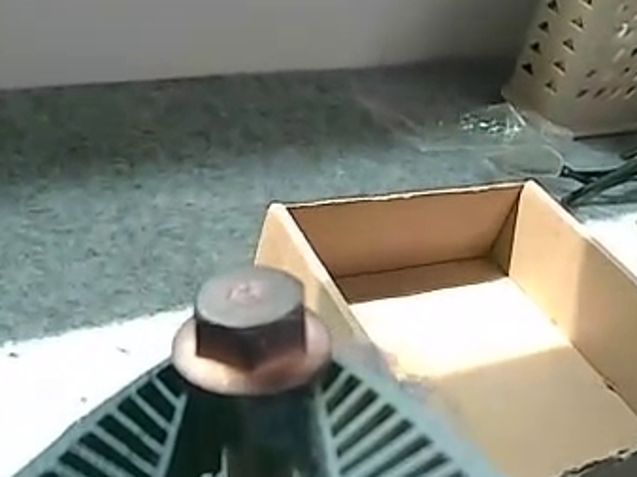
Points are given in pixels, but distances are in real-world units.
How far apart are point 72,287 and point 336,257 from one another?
0.122 meters

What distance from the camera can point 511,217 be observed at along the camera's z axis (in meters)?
0.443

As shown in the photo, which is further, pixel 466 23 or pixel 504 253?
pixel 466 23

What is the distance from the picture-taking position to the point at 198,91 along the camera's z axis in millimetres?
537

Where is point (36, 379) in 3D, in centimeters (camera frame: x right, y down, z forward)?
(-10.9, 5.5, 32.5)

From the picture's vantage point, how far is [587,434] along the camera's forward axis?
0.373 metres

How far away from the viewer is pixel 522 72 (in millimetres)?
613

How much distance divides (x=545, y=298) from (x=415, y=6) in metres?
0.267

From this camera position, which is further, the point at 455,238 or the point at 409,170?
the point at 409,170

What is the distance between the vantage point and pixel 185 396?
116 millimetres

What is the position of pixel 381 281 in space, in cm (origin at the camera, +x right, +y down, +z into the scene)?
(3.1, 2.1, 42.2)

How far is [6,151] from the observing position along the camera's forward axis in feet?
1.437

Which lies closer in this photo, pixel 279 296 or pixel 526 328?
pixel 279 296

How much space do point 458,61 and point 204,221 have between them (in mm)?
317

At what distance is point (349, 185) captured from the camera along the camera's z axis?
1.605ft

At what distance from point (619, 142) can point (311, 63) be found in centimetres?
22.2

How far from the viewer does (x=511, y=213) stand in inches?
17.41

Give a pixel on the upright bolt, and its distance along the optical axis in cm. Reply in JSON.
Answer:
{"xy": [249, 317], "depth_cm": 11.3}
